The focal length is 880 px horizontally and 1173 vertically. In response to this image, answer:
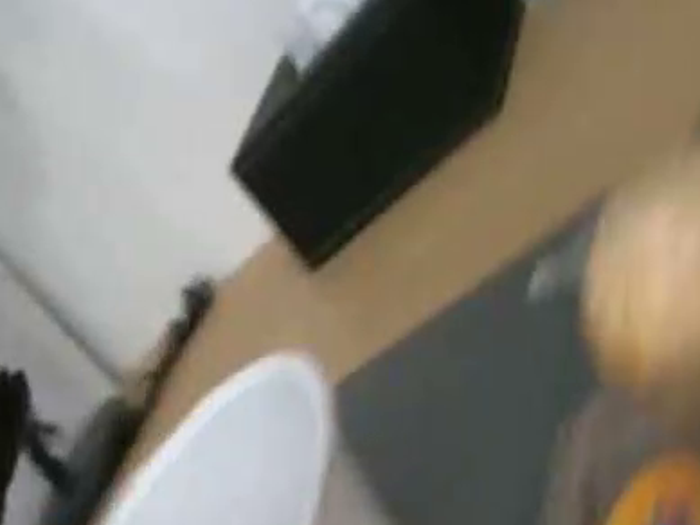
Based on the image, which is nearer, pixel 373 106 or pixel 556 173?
pixel 556 173

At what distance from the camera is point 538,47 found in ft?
2.045

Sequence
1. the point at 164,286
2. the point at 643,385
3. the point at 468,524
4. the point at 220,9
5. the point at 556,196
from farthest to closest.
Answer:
the point at 164,286
the point at 220,9
the point at 556,196
the point at 468,524
the point at 643,385

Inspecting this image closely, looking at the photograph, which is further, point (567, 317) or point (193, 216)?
point (193, 216)

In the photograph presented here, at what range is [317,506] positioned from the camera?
0.282 m

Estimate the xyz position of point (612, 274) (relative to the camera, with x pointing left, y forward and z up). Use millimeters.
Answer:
(-90, 305, -3)

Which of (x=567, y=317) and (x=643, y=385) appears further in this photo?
(x=567, y=317)

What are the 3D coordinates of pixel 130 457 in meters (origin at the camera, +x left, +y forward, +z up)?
(0.215, 0.838, -0.143)

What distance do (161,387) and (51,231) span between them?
0.700ft

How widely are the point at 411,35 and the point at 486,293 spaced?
7.50 inches

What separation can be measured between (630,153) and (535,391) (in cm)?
11.8

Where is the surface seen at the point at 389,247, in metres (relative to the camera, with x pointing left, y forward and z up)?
(-0.027, 0.627, 0.007)

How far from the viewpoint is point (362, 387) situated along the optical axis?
0.530 m

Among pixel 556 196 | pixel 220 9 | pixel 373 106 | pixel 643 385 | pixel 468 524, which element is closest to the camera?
pixel 643 385

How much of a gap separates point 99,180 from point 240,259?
0.159 meters

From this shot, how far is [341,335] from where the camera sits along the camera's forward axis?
60.4 cm

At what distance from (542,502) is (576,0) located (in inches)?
13.70

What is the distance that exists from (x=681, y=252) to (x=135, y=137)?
0.678 m

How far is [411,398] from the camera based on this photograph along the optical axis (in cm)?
47.5

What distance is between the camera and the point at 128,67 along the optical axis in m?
0.839

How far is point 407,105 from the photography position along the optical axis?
638mm

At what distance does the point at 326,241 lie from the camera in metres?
0.710

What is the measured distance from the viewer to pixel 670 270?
0.944 ft
